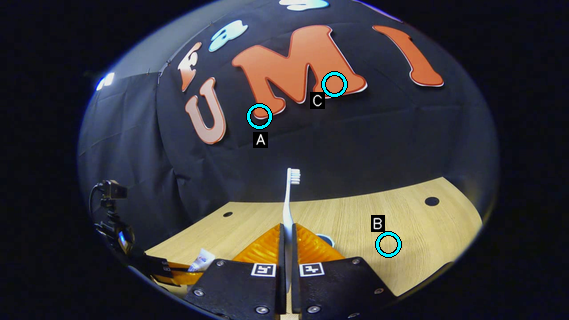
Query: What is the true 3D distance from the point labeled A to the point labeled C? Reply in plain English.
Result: The point labeled A and the point labeled C sit about 10.9 inches from each other.
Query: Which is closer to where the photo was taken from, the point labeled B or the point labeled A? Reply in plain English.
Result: Between the point labeled B and the point labeled A, the lens is nearest to the point labeled B.
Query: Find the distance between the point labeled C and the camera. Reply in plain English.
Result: The estimated depth of the point labeled C from the camera is 12.7 inches.
